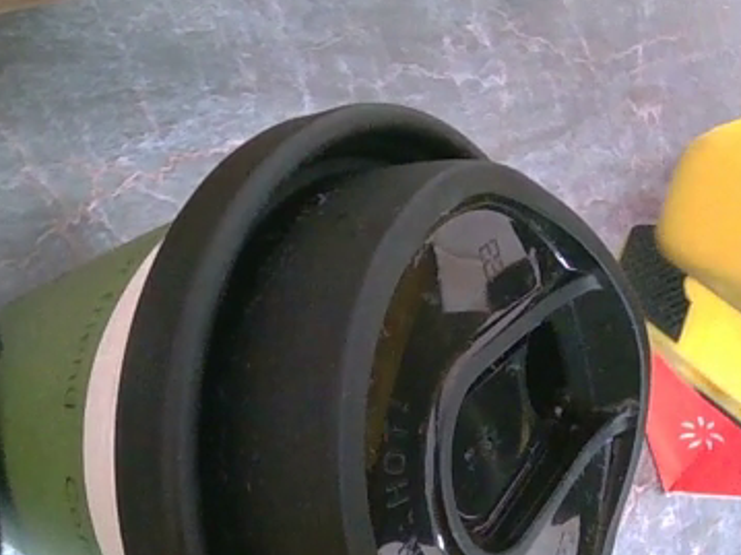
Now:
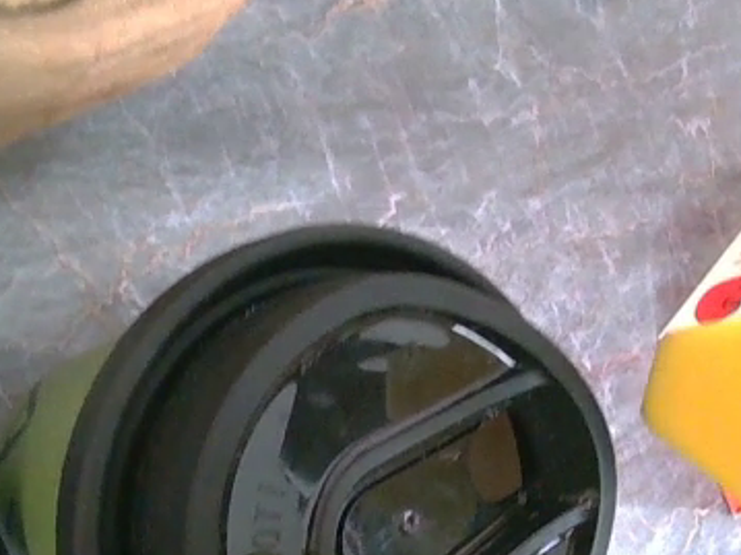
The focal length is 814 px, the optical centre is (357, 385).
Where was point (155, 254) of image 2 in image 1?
[127, 177]
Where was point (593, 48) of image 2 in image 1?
[559, 22]
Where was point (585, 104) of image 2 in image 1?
[549, 76]
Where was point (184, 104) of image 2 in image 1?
[163, 21]
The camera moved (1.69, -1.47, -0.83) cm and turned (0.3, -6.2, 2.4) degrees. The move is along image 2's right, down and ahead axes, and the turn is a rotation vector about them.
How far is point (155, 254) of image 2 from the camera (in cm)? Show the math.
In image 1: (127, 177)
Lens distortion: small
With the camera's turn undone = (127, 177) rotated by (-0.3, 6.2, -2.4) degrees = (212, 194)
Disparity in y = 194 - 254 = -60 px
Pixels from centre = 194 - 385 = -191 px
Depth = (focal length * move down - pixels from centre * move ahead) / disparity = (814 * (-1.47) - (-191) * (-0.83)) / (-60) = (-1196.58 - 158.53) / (-60) = -1355.11 / (-60) = 22.6 cm
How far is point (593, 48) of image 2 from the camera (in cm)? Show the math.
In image 1: (559, 22)
Lens distortion: small
With the camera's turn undone = (559, 22) rotated by (-0.3, 6.2, -2.4) degrees = (639, 5)
Disparity in x = 639 - 593 = 46 px
Pixels from centre = 639 - 357 = 282 px
Depth = (focal length * move right - pixels from centre * move ahead) / disparity = (814 * 1.69 - 282 * (-0.83)) / 46 = (1375.66 - (-234.06)) / 46 = 1609.72 / 46 = 35.0 cm
